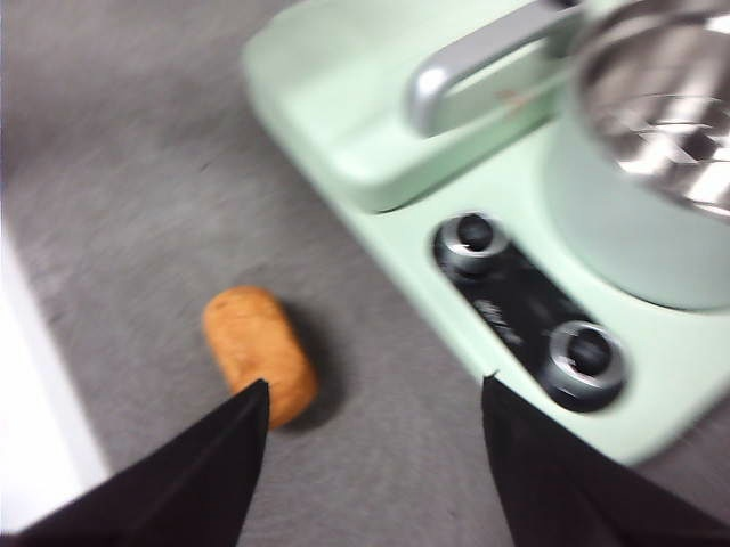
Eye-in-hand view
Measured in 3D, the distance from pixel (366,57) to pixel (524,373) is 23 centimeters.
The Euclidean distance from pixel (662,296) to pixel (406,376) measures 15 centimeters.
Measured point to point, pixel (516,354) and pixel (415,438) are 8 centimeters apart.
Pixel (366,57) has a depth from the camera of 35 centimeters.
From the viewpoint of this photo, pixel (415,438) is 31 centimeters away.
